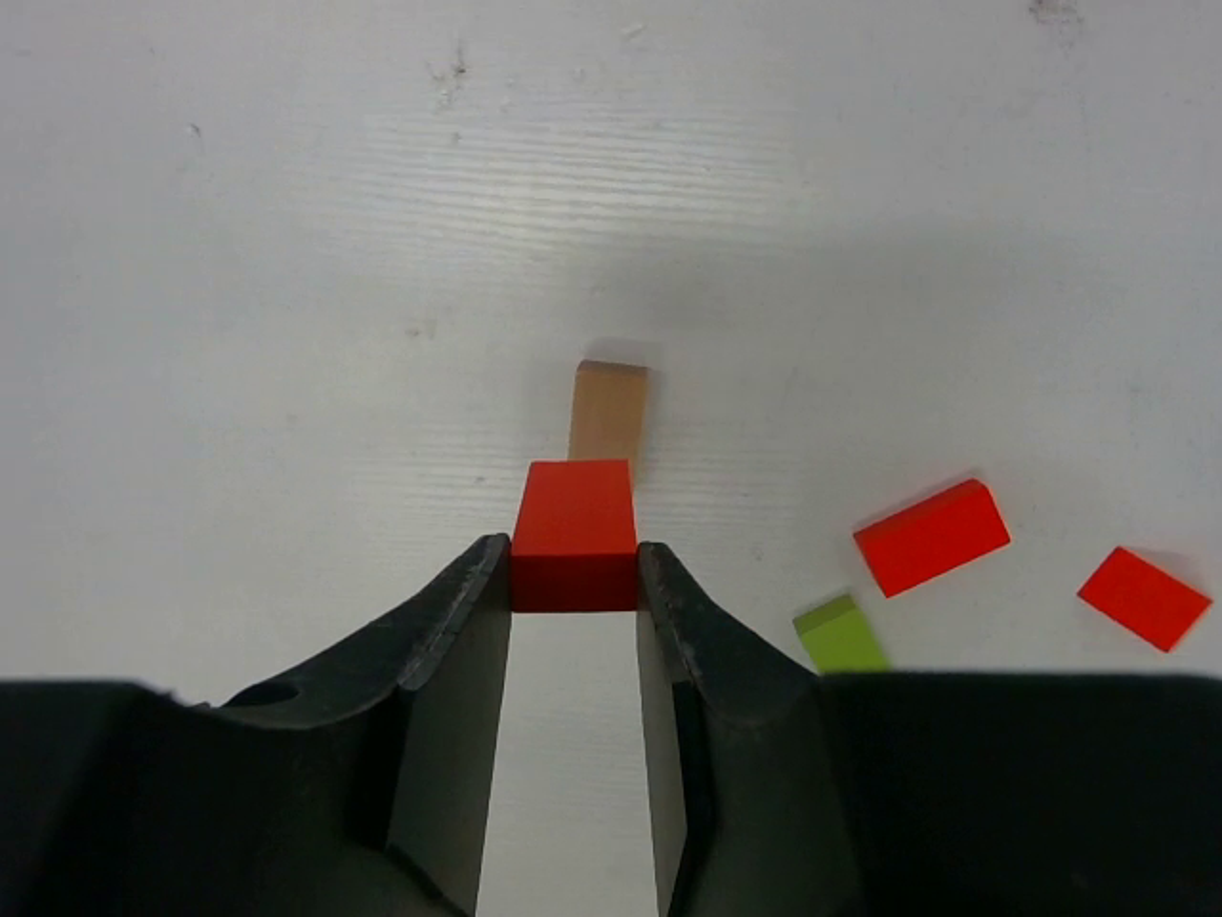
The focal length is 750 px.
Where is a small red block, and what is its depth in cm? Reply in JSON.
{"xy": [1131, 591], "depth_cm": 27.9}
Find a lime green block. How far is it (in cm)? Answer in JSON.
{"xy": [833, 631], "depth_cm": 28.7}
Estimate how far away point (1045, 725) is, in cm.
3.2
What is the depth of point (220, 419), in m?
0.288
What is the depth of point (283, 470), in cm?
29.3
